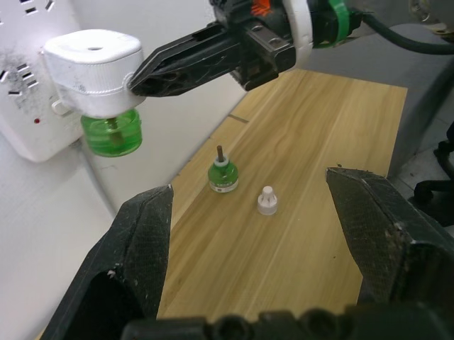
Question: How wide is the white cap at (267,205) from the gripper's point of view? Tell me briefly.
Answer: Side to side, the width of the white cap at (267,205) is about 2.4 cm.

